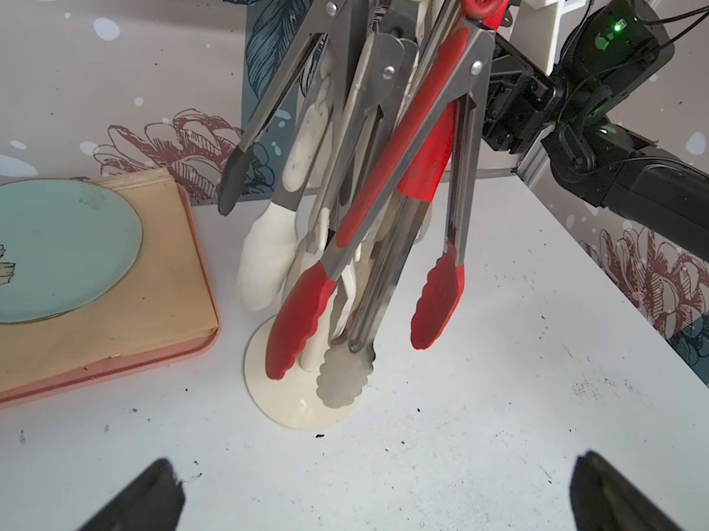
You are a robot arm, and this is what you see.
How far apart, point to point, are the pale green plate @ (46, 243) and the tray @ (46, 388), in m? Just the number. 0.16
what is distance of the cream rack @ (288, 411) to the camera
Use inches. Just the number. 17
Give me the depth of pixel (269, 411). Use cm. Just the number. 43
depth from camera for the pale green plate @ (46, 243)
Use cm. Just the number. 47
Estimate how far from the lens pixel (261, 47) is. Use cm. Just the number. 53
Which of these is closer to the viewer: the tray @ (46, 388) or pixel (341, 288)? pixel (341, 288)
